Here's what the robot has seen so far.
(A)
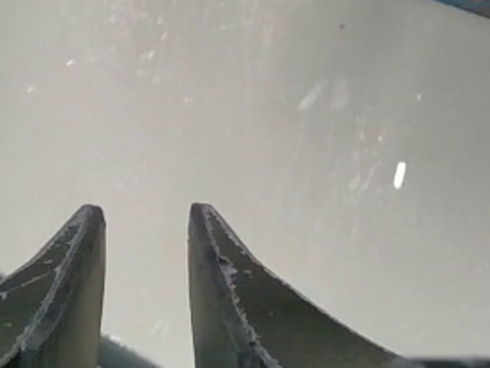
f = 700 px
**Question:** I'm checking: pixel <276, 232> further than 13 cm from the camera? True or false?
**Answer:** True

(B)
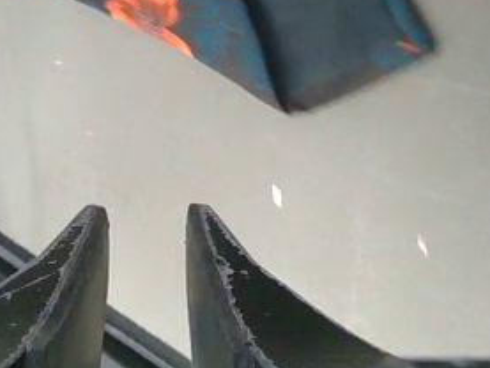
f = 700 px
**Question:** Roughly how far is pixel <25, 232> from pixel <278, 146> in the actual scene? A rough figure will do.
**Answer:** Approximately 23 cm

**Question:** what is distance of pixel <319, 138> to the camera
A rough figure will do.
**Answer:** Approximately 26 cm

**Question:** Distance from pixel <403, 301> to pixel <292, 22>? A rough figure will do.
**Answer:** Approximately 11 cm

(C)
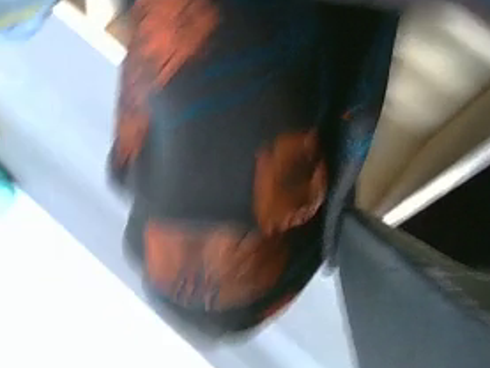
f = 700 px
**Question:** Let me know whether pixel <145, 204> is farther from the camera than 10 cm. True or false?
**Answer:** True

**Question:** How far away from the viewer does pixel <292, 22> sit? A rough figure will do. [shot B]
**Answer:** Approximately 24 cm

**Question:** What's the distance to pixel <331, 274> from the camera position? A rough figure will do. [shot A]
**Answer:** Approximately 24 cm

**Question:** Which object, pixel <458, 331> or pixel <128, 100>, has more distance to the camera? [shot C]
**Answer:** Pixel <128, 100>

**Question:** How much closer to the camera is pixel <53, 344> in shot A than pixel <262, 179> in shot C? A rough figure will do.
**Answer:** 4 cm

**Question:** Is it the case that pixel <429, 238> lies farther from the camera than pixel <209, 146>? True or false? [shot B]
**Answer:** False

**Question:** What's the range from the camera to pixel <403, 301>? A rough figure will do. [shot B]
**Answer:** Approximately 27 cm

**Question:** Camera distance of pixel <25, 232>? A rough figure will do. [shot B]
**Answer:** Approximately 44 cm

